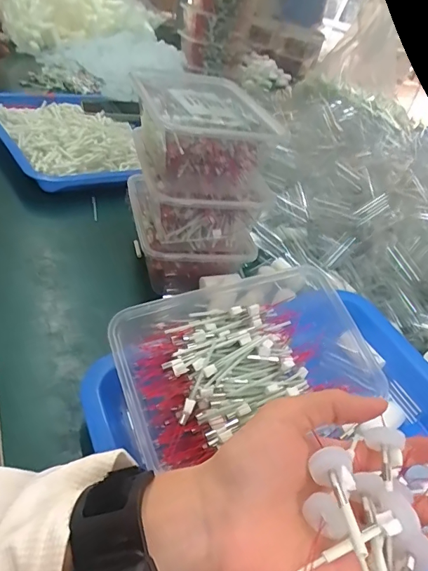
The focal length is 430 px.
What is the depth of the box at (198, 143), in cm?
43.1
